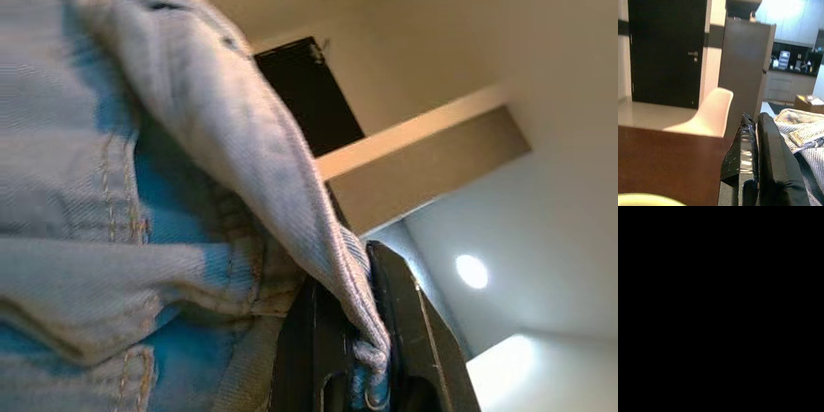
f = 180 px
Operator: Quick one: pixel (745, 150) or pixel (688, 172), which is farther out from the camera?
Robot: pixel (688, 172)
Operator: depth of pixel (680, 163)
Robot: 0.522 metres
Operator: which one closer to camera, pixel (624, 176) or pixel (752, 160)?
Robot: pixel (752, 160)
Operator: Work out how far pixel (690, 172) is from the camera's viewpoint.
Robot: 0.489 metres
Operator: What is the depth value of pixel (740, 155)?
Robot: 0.068 metres
Operator: Report the point-to-point distance between pixel (624, 176) and pixel (680, 163).
Robot: 0.139 metres
